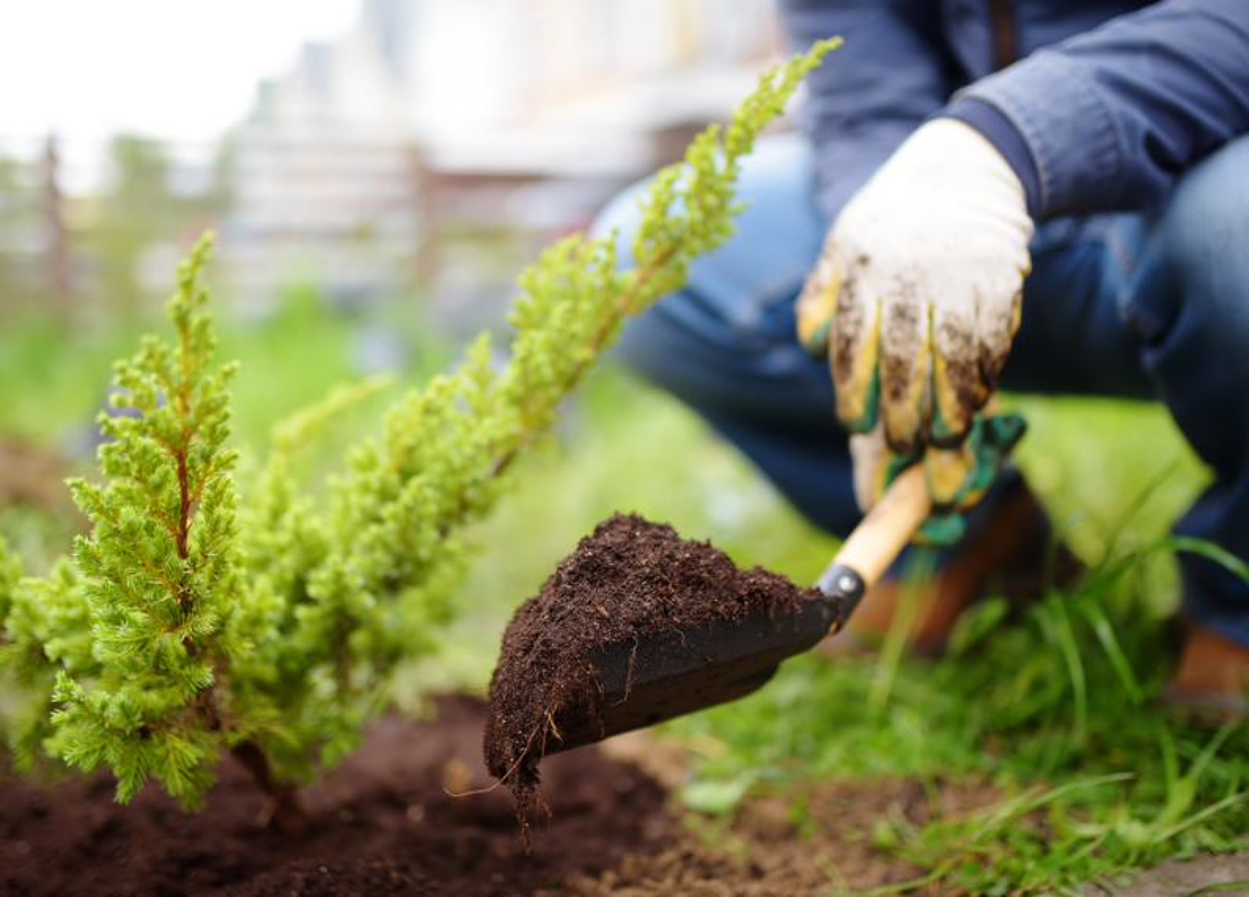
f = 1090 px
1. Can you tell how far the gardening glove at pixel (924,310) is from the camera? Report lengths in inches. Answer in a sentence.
The depth is 19.8 inches.
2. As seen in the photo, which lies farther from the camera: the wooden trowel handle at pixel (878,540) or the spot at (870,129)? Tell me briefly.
The spot at (870,129).
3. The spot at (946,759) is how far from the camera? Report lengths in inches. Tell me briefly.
Around 24.9 inches.
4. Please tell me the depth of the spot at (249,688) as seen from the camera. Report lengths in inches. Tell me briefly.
Maybe 18.2 inches.
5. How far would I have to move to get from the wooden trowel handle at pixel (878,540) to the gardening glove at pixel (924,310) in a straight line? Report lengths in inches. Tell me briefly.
About 4.2 inches.
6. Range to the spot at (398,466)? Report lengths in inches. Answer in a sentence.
I'd say 19.4 inches.
